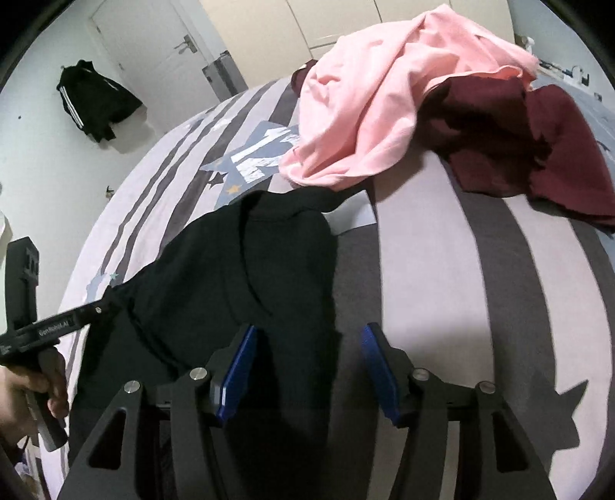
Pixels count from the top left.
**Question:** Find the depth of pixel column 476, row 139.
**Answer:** Estimated at 11.7 cm.

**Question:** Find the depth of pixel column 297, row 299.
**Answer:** Estimated at 12.9 cm.

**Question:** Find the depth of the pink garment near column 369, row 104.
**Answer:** Estimated at 13.2 cm.

